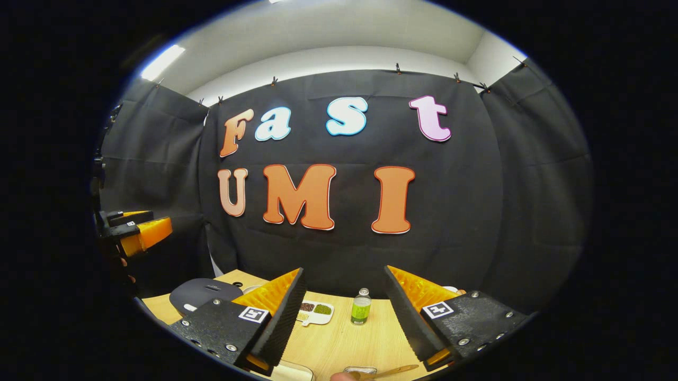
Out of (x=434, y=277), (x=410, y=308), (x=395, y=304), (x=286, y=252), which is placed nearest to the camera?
(x=410, y=308)

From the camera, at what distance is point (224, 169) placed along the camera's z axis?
32.00 inches

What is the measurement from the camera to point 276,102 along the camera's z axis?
2.442ft

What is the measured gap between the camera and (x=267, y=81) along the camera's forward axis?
2.640 feet

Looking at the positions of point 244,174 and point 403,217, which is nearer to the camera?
point 403,217

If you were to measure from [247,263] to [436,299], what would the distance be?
3.341 feet

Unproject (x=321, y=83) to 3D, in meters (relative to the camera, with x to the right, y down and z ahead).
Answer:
(-0.101, -0.661, 0.708)

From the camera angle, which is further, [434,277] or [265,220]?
[265,220]

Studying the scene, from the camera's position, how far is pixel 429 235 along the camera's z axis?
2.007 feet

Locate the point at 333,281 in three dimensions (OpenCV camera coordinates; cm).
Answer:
(-3.0, 46.0, 69.3)

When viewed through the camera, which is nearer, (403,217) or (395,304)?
(395,304)

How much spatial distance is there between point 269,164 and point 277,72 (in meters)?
0.766

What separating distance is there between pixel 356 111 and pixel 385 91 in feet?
0.675

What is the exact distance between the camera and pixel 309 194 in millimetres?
711

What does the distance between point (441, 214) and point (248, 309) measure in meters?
0.714

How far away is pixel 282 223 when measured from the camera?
0.741 metres

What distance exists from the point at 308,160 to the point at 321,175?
0.327ft

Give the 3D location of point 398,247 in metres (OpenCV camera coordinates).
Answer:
(0.239, 0.252, 0.637)

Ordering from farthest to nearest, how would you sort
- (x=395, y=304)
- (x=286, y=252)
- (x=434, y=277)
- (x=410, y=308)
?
(x=286, y=252) → (x=434, y=277) → (x=395, y=304) → (x=410, y=308)

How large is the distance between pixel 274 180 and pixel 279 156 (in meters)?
0.128

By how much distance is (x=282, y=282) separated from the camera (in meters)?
0.114

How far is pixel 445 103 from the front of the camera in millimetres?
602

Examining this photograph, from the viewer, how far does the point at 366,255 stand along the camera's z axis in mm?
664
